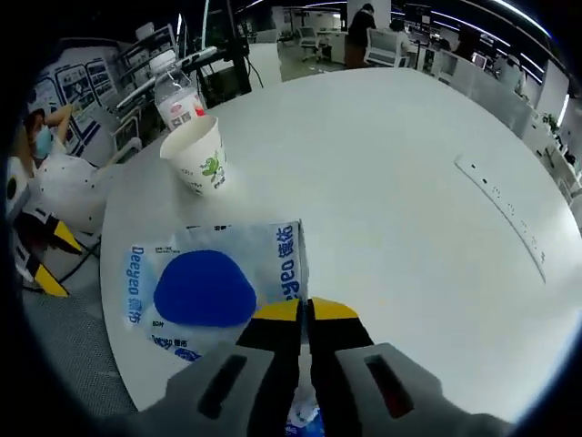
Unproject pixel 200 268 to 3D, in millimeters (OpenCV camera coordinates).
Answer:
(-93, 51, 159)

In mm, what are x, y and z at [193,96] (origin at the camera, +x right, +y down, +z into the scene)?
(-127, -139, 173)

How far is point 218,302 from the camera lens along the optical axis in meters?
0.142

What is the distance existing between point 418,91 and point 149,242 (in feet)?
2.308

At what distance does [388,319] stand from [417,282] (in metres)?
0.044

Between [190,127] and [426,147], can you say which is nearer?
[190,127]

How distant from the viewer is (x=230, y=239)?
17.3cm

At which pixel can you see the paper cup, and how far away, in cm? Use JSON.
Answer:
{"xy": [202, 153], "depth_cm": 16.5}

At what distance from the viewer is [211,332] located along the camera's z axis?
0.426ft

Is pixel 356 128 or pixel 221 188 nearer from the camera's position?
pixel 221 188

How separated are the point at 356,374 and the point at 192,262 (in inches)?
6.73

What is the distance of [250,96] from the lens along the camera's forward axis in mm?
392

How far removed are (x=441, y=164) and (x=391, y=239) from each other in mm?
167

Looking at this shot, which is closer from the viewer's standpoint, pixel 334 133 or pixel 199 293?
pixel 199 293

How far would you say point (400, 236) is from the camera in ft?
0.562

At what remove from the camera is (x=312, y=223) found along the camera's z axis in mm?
188

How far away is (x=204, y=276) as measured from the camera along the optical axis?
155mm

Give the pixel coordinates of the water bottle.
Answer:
(178, 96)

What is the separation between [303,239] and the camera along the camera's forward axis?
168 mm

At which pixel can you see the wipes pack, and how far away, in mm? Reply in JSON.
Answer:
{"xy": [214, 284], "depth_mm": 150}
